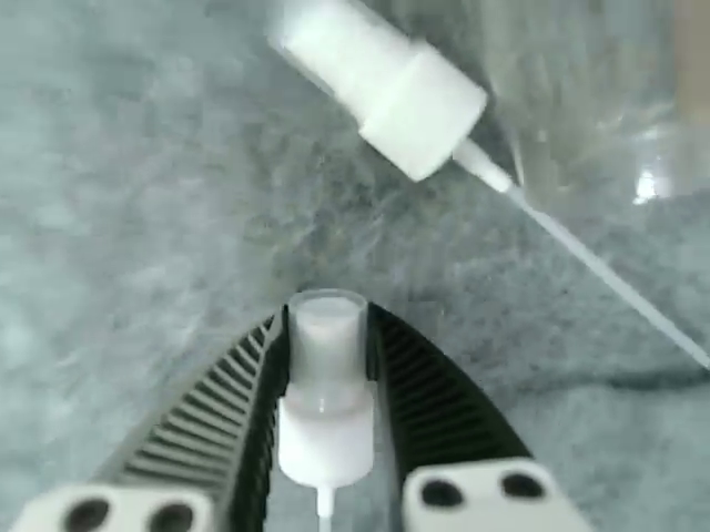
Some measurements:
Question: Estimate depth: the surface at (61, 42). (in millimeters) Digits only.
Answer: 104

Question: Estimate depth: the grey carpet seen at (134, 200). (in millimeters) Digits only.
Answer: 116

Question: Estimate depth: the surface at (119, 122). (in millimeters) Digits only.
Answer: 110

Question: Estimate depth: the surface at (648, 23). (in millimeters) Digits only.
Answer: 103

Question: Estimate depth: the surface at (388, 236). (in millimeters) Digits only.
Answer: 119

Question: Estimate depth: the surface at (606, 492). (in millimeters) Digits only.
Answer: 145

